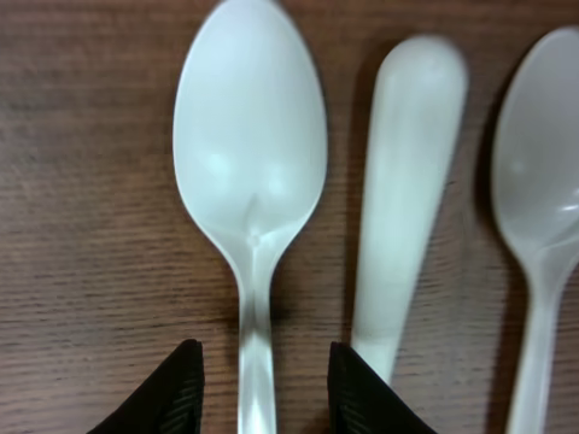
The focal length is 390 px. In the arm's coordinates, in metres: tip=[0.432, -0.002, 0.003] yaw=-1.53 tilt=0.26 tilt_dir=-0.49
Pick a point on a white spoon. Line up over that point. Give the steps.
White spoon: at (560, 142)
Going straight down, the gripper lands at: (259, 335)
Gap right in the image: about 0.080 m
Gap up in the image: about 0.053 m
Image right, in the arm's axes = (cos(yaw), sin(yaw)) = (cos(-1.53), sin(-1.53)) = (0.041, -0.999)
Image up, in the arm's axes = (-sin(yaw), cos(yaw)) = (0.999, 0.041)
Move = gap right * image right + gap up * image up = 0.080 * (0.041, -0.999) + 0.053 * (0.999, 0.041) = (0.056, -0.078) m
New position = tip + move = (0.432, -0.002) + (0.056, -0.078) = (0.488, -0.080) m
Length of the move = sqrt(0.056^2 + (-0.078)^2) = 0.096 m
Lined up before moving (within 0.02 m)? 0.096 >= 0.02, so no
